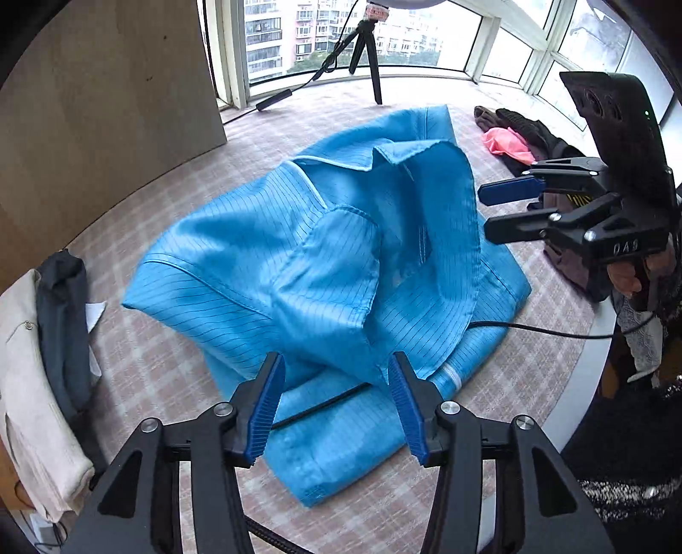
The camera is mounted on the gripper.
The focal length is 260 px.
what is distance between the surface at (310, 335) and the surface at (184, 445)
[millimetres] Leave out the unit. -> 106
The surface at (310, 335) — depth, in millimetres? Leave out the unit. -> 160
camera to the surface at (246, 79) distance pls
[millimetres] Leave out the unit. -> 350
Estimate the distance that separates the surface at (255, 423) and the surface at (296, 329). [millimetres] Leave out the unit. -> 92
Checking: how far is the surface at (184, 445) from my camera right now, in millimetres? Leave out the unit. -> 60
Report the depth value at the surface at (296, 329). [millimetres] Leave out the unit. -> 162
